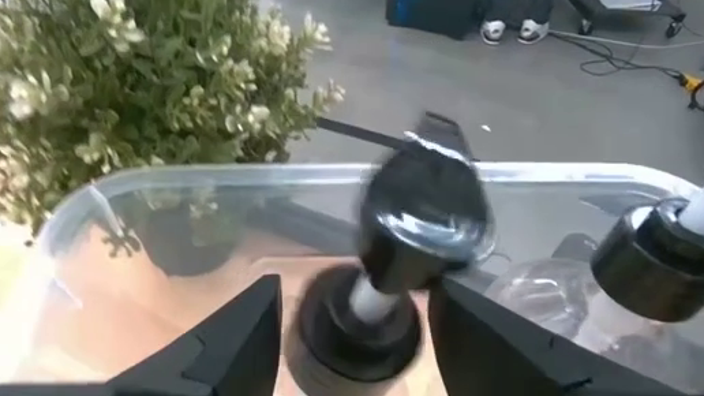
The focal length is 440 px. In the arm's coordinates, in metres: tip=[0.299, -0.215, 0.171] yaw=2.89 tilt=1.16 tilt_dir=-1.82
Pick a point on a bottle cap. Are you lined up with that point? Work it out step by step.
Bottle cap: at (405, 230)
Where the gripper would land if lowered vertically: (358, 301)
Error right in the picture ≈ 0.009 m
Error up in the picture ≈ 0.001 m
Picture right, in the arm's axes = (cos(yaw), sin(yaw)) = (cos(2.89), sin(2.89)) = (-0.969, 0.249)
Picture up, in the arm's axes = (-sin(yaw), cos(yaw)) = (-0.249, -0.969)
Move = error right · picture right + error up · picture up = 0.009 · (-0.969, 0.249) + 0.001 · (-0.249, -0.969) = (-0.009, 0.001) m
Goal = tip + move = (0.299, -0.215) + (-0.009, 0.001) = (0.290, -0.214) m
Length of the move = √((-0.009)² + 0.001²) = 0.009 m
Lined up (within 0.02 m)? 0.009 < 0.02, so yes
